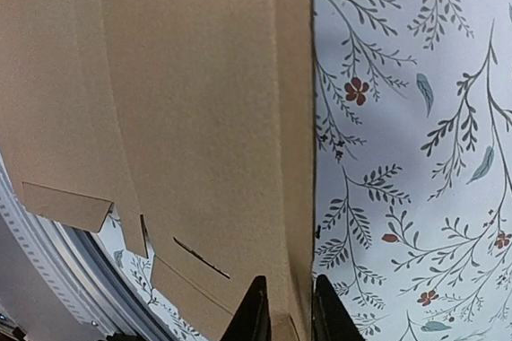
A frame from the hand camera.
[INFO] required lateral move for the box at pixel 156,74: left
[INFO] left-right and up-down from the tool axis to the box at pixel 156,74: 3 in to the left, 2 in up
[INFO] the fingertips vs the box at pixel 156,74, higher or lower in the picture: lower
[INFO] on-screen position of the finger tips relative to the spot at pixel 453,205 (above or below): below
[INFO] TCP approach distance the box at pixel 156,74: 3 in
